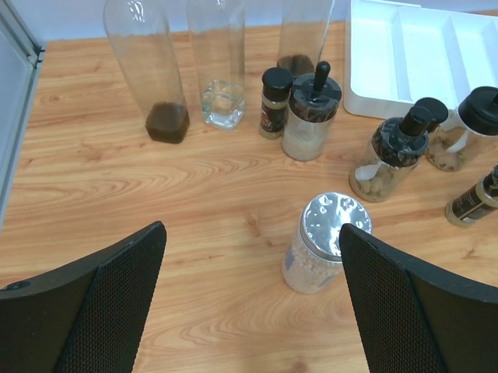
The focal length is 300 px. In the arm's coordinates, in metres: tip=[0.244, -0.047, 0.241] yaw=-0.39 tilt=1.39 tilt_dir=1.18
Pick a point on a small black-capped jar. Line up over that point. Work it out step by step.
Small black-capped jar: pixel (277, 79)
Going straight down, the gripper lands at: (249, 307)
Gap right in the picture ~ 0.032 m
Gap up in the picture ~ 0.254 m
Picture right, in the arm's axes = (cos(yaw), sin(yaw)) = (cos(-0.39), sin(-0.39)) = (0.925, -0.380)
Picture up, in the arm's axes = (-sin(yaw), cos(yaw)) = (0.380, 0.925)
Move = gap right * picture right + gap up * picture up = 0.032 * (0.925, -0.380) + 0.254 * (0.380, 0.925) = (0.126, 0.223) m
New position = tip + move = (0.244, -0.047) + (0.126, 0.223) = (0.370, 0.176) m
Length of the move = sqrt(0.126**2 + 0.223**2) = 0.256 m
Lined up before moving (within 0.02 m)? 0.256 >= 0.02, so no
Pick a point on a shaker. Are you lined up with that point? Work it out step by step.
Shaker: pixel (317, 93)
Going straight down, the gripper lands at: (249, 307)
Gap right in the picture ~ 0.078 m
Gap up in the picture ~ 0.224 m
Picture right, in the arm's axes = (cos(yaw), sin(yaw)) = (cos(-0.39), sin(-0.39)) = (0.925, -0.380)
Picture up, in the arm's axes = (-sin(yaw), cos(yaw)) = (0.380, 0.925)
Move = gap right * picture right + gap up * picture up = 0.078 * (0.925, -0.380) + 0.224 * (0.380, 0.925) = (0.157, 0.178) m
New position = tip + move = (0.244, -0.047) + (0.157, 0.178) = (0.401, 0.131) m
Length of the move = sqrt(0.157**2 + 0.178**2) = 0.237 m
Lined up (within 0.02 m)? 0.237 >= 0.02, so no
